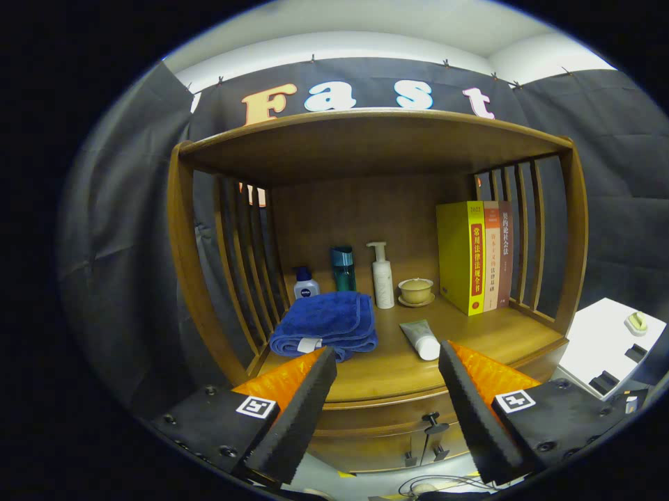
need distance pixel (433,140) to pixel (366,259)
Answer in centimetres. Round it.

37 cm.

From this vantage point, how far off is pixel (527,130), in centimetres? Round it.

19 cm.

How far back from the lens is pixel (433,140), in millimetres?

294 mm.

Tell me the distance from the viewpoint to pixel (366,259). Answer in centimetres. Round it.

58 cm.

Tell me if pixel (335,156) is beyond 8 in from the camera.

Yep.

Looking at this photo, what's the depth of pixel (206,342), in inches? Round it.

10 in.

